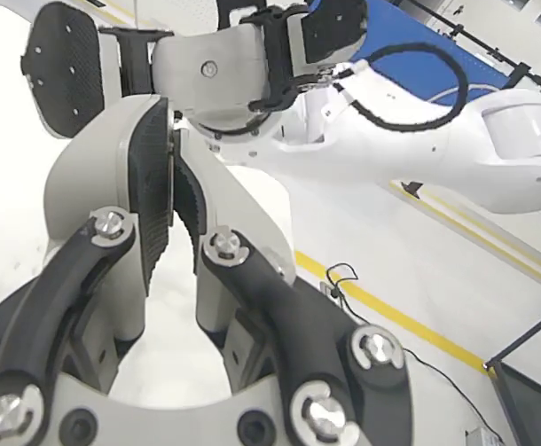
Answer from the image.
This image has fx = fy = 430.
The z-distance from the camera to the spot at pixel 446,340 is 95 inches.
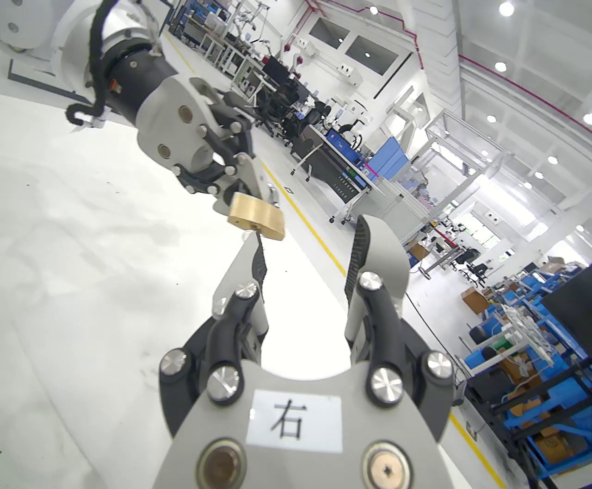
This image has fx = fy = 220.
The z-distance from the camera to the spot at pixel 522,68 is 168 inches.
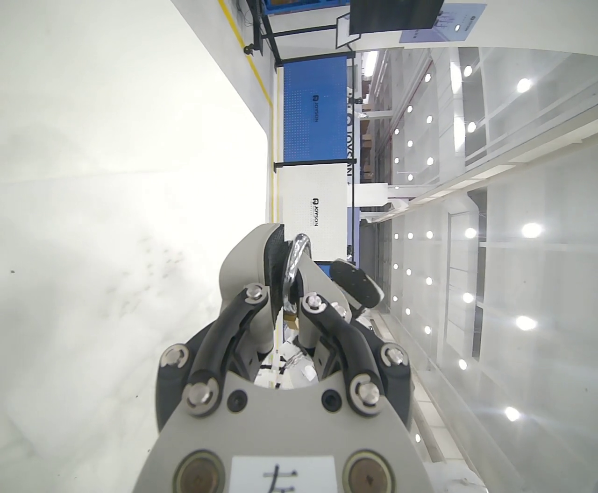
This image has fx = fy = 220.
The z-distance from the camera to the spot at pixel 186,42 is 11 inches.
